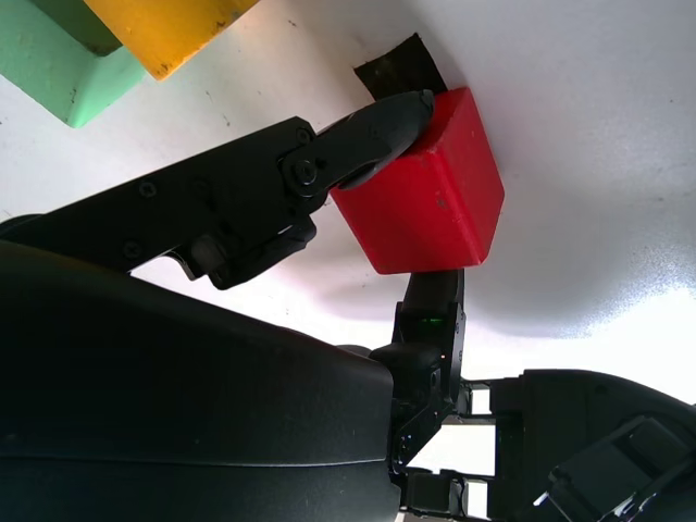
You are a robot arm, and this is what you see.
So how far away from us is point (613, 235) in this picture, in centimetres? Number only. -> 19.0
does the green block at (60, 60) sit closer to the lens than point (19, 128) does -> Yes.
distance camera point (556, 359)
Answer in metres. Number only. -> 0.286
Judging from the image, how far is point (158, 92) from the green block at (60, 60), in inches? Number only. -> 2.5
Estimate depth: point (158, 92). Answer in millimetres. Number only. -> 212
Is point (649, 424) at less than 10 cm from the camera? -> No.
